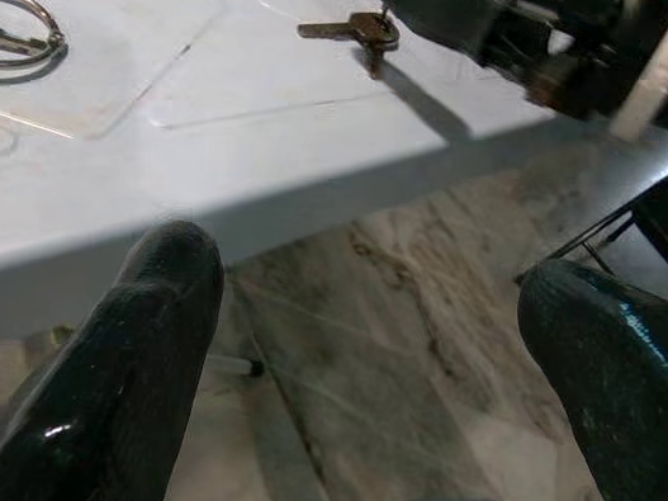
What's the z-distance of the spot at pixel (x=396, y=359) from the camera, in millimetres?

Maybe 1020 mm.

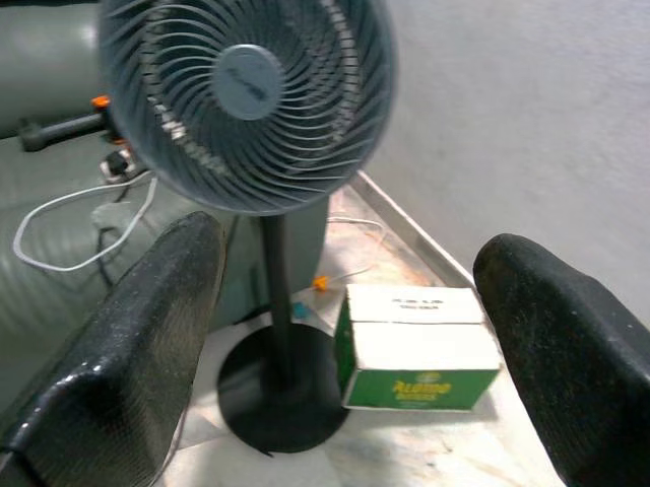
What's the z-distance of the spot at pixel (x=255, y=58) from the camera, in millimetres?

Maybe 331 mm.

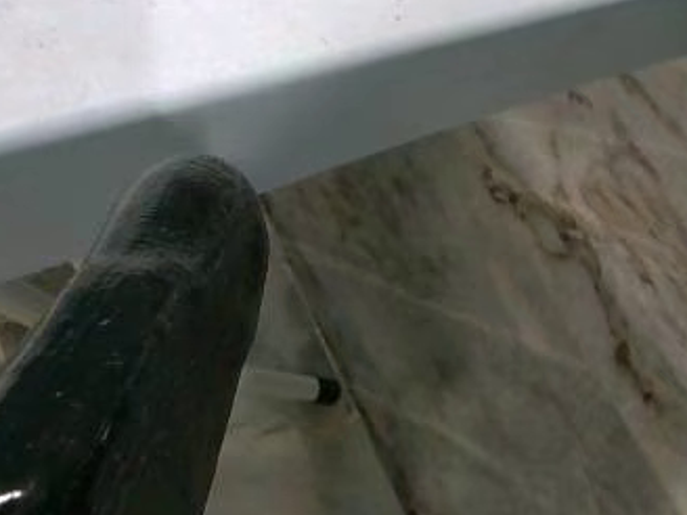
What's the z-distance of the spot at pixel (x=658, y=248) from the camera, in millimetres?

Maybe 1169 mm.

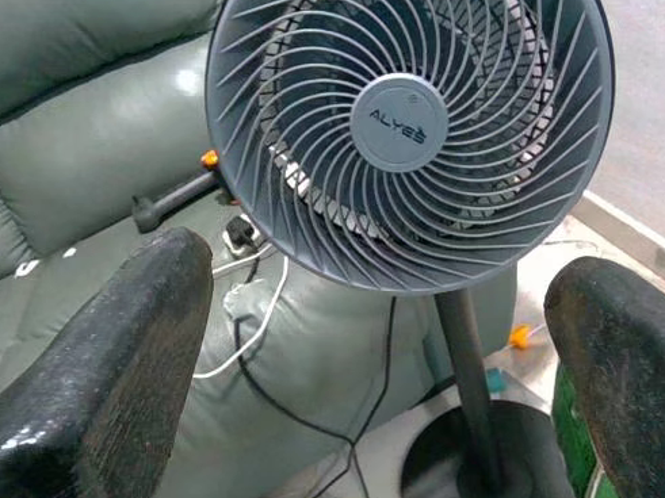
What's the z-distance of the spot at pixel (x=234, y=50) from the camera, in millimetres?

Maybe 339 mm.

